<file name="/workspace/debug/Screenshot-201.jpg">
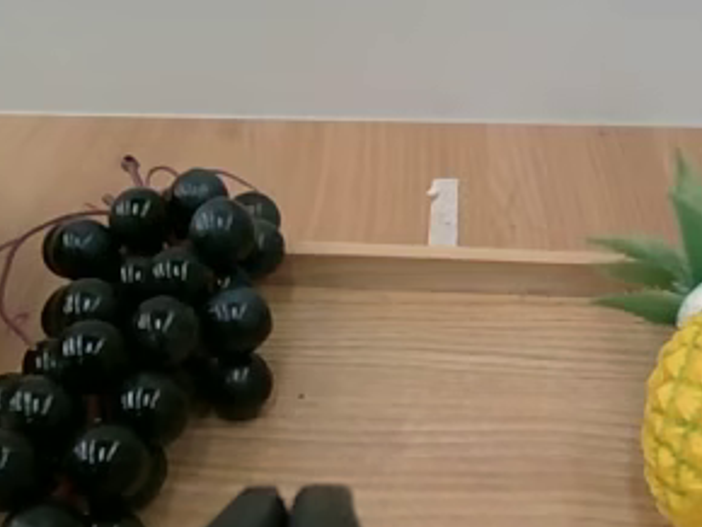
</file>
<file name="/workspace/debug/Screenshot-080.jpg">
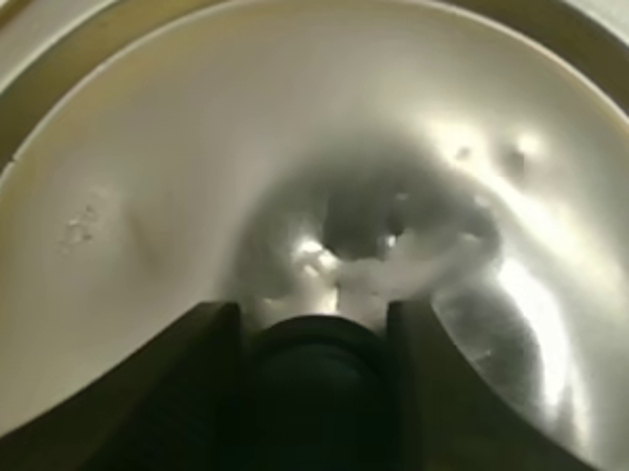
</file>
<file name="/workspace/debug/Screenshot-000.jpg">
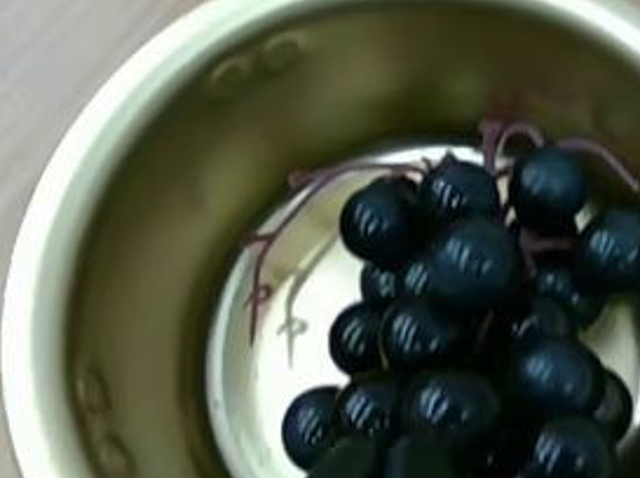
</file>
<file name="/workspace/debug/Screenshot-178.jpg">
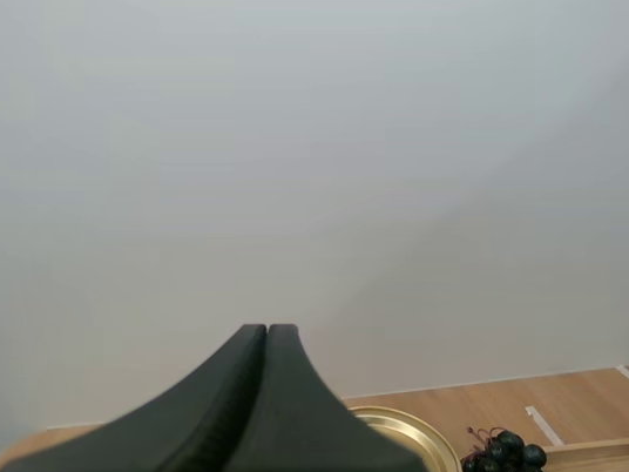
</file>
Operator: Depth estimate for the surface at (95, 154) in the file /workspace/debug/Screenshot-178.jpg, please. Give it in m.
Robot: about 0.502 metres
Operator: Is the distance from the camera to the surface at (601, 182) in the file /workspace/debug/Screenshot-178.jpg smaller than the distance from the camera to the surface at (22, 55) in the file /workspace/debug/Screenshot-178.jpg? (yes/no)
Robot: no
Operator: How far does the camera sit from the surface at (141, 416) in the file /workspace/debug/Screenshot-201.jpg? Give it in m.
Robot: about 0.257 metres
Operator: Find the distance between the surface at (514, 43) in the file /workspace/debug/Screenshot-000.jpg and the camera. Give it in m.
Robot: about 0.222 metres
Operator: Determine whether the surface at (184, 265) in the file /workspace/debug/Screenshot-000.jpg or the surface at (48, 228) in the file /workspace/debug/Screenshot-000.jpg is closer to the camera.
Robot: the surface at (48, 228) in the file /workspace/debug/Screenshot-000.jpg
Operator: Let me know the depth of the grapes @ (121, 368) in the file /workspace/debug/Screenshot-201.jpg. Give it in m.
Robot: about 0.263 metres
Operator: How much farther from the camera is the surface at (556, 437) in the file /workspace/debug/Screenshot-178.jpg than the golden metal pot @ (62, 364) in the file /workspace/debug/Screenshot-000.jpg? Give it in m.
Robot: 0.327 metres
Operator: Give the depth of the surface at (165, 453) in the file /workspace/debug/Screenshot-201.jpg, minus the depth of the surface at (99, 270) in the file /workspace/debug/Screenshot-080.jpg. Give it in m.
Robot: 0.119 metres
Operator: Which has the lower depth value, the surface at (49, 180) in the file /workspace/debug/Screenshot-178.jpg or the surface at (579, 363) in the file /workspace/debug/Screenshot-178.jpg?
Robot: the surface at (49, 180) in the file /workspace/debug/Screenshot-178.jpg
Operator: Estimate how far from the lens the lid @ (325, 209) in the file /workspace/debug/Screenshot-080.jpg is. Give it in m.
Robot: about 0.141 metres
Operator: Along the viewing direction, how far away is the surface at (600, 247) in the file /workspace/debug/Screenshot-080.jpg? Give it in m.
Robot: about 0.134 metres
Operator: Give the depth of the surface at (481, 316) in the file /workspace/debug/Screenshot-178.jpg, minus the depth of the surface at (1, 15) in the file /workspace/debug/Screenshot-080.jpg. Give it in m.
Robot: 0.470 metres
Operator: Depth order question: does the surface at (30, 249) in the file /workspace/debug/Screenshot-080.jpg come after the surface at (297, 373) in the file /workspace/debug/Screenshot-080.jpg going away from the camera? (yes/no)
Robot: yes
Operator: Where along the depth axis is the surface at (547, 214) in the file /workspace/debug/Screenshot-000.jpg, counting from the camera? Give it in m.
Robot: about 0.226 metres
